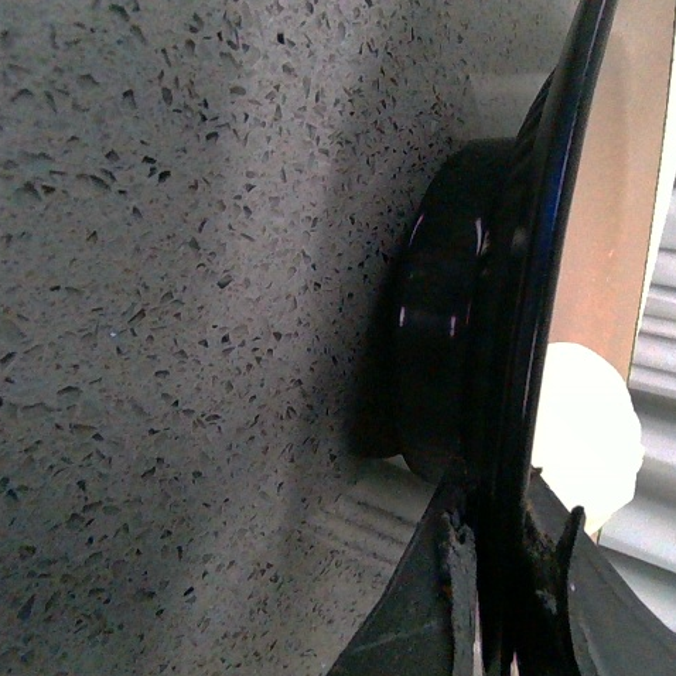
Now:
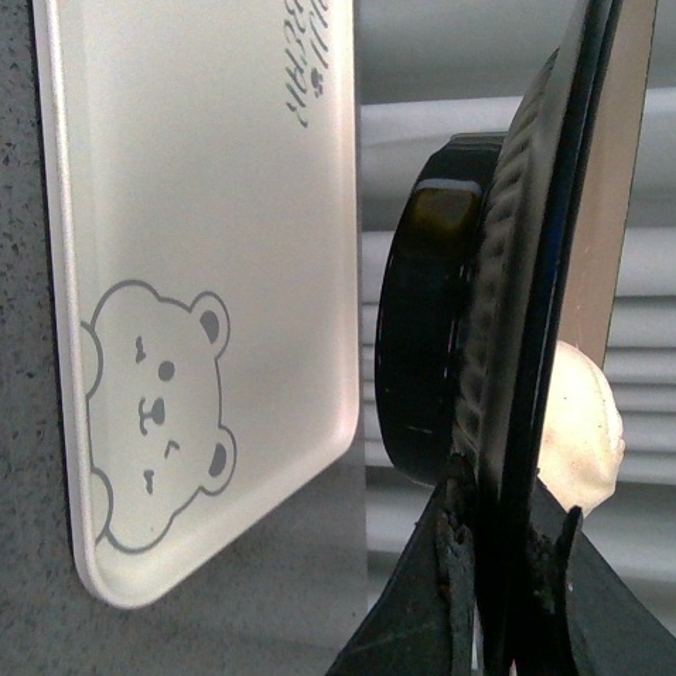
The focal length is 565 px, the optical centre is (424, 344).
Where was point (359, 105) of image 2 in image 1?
out of view
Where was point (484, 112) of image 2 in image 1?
out of view
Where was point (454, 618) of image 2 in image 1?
on the gripper
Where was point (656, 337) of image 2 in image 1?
out of view
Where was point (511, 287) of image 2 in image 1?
on the gripper
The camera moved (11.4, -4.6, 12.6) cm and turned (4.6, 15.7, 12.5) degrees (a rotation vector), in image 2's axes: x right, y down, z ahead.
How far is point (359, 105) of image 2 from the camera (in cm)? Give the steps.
Same point in image 1: out of view, so can't triangulate
Depth by eye ≈ 49.9 cm
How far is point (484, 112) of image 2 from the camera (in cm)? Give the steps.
Same point in image 1: out of view, so can't triangulate
Depth by eye ≈ 44.9 cm
